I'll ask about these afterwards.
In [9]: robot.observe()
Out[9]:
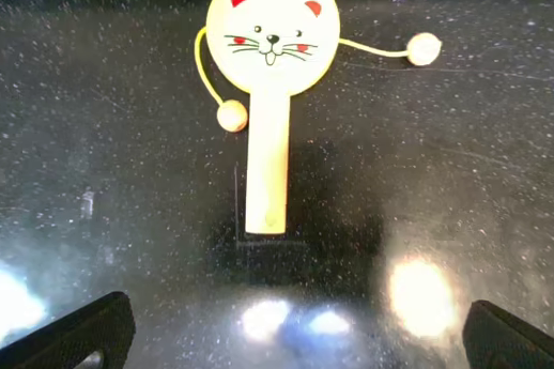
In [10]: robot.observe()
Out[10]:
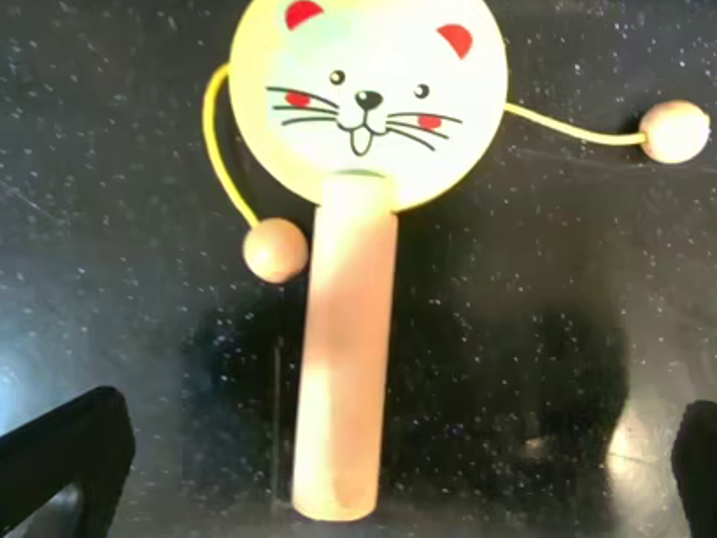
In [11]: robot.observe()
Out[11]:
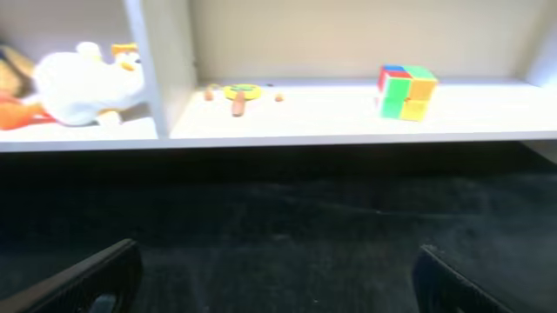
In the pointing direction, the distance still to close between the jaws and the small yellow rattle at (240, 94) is 0.301 meters.
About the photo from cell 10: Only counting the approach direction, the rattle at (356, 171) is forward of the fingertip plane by 0.014 meters.
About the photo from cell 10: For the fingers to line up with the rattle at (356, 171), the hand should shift 0.008 meters left.
